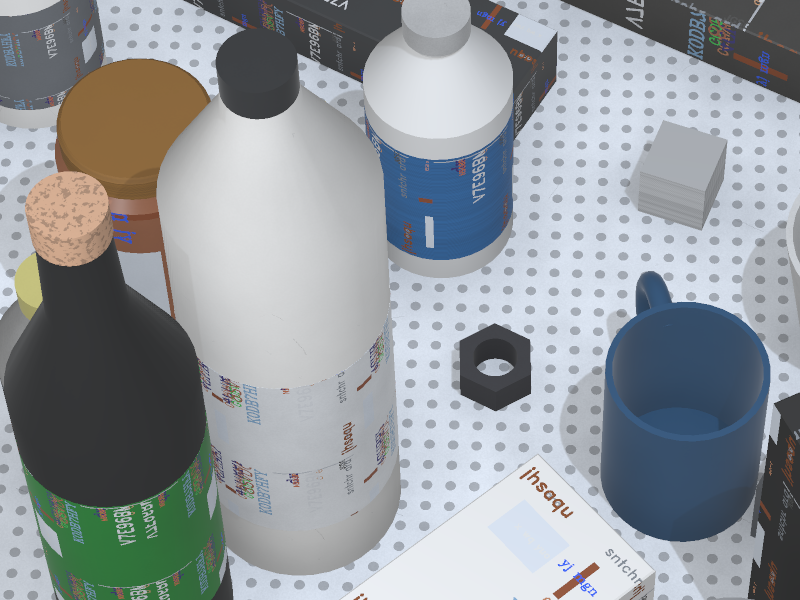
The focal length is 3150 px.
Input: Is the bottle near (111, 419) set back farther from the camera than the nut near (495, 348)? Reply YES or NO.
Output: NO
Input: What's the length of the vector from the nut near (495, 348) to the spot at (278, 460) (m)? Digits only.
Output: 0.17
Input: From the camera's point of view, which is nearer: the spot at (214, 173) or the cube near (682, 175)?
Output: spot at (214, 173)
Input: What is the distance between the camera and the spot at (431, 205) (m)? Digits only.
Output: 1.42
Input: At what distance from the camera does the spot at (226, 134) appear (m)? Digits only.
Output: 1.17
